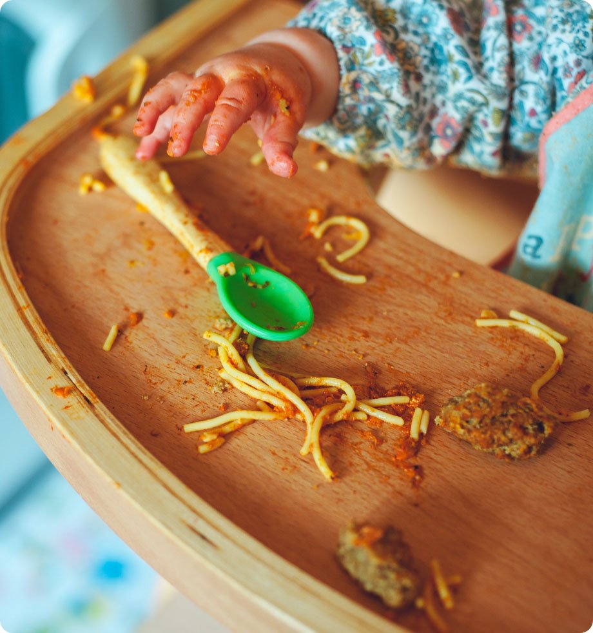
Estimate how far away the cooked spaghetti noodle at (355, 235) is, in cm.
44.2
